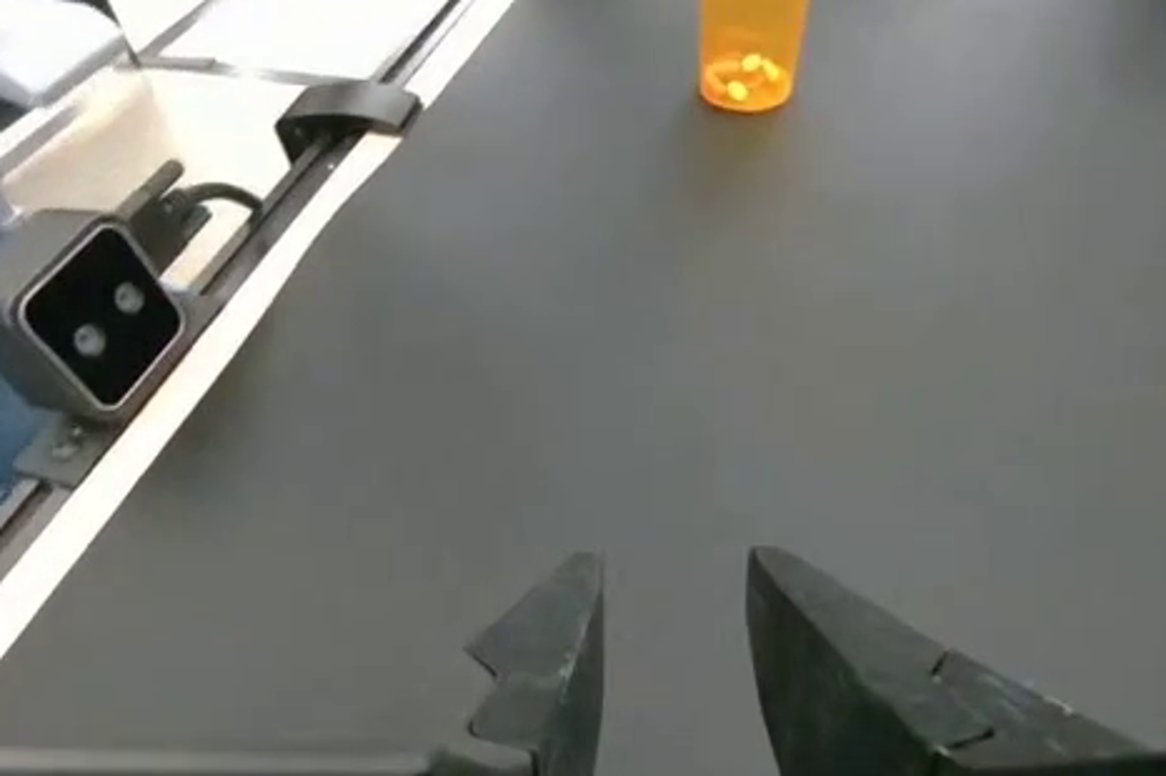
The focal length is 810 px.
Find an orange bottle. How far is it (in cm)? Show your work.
Location: (751, 56)
Endpoints: (702, 47), (800, 49)
Apparent size = √((800 − 702)² + (49 − 47)²) = 98 px
True size ≈ 3.8 cm
Depth = focal length × true size / apparent size = 810 × 3.8 / 98 = 31.4 cm
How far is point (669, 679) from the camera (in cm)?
19.1
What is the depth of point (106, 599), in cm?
21.2
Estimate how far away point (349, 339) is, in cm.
26.4
